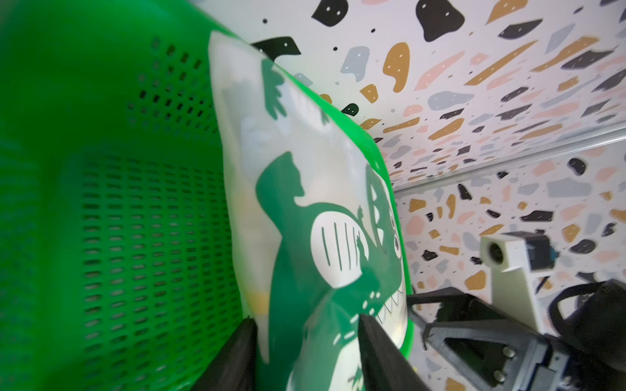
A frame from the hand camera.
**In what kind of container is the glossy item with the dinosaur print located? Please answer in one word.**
Basket

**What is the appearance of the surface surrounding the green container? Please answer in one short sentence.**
The surface is white with a multicoloured, terrazzo-like speckled pattern.

**Which is the far one, the spot at (101, 147) or the spot at (253, 166)? Use a full sentence.**
Depth comparison of the spot at (101, 147) and the spot at (253, 166): the farther is the spot at (101, 147).

**From where this photo was taken, how far away is the spot @ (305, 203)? Use a full sentence.**
The distance from the camera to the spot @ (305, 203) is 87 millimetres.

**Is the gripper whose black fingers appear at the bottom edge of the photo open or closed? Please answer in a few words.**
It is open.

**Can you tell how far the spot at (361, 360) is from the camera? Use a full sentence.**
As far as I can tell, the spot at (361, 360) is 92 millimetres from the camera.

